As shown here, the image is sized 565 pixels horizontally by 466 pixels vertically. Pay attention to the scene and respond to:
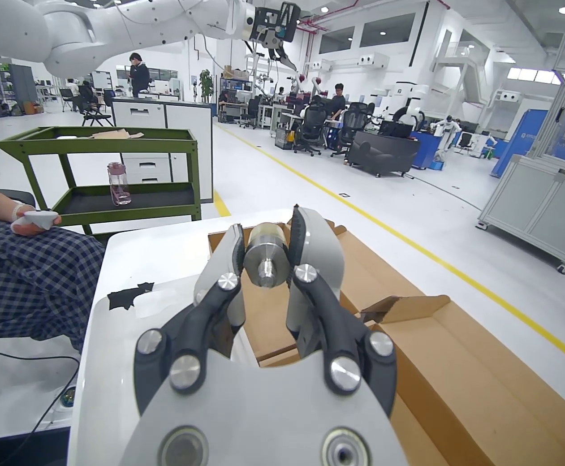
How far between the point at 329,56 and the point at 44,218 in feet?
26.812

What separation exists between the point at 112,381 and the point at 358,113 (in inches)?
195.57

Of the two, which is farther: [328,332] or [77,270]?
[77,270]

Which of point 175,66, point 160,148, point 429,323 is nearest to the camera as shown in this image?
point 429,323

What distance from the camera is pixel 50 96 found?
3.446 m

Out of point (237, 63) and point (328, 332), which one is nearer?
point (328, 332)

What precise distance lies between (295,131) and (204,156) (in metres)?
3.285

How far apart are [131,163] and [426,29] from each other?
692.8cm

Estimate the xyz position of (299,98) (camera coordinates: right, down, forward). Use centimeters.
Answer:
(34.8, -290.9, 449.9)

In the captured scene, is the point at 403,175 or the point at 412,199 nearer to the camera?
the point at 412,199

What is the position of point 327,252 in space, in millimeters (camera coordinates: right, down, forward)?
(20, 10, 103)

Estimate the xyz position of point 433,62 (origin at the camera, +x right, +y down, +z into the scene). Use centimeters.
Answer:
(370.3, -418.8, 490.2)

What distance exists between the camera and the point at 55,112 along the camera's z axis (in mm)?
3516

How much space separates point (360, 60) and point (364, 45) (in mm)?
479

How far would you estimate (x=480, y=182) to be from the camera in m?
5.028

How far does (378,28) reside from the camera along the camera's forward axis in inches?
209.78

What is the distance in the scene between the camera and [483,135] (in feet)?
20.216

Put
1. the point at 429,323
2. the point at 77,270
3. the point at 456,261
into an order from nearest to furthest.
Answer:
the point at 429,323
the point at 77,270
the point at 456,261

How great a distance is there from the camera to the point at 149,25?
14.89 inches

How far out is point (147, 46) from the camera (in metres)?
0.416

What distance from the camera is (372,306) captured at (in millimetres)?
385

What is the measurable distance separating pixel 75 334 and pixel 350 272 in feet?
2.329

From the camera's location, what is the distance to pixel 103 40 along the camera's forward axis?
1.180ft
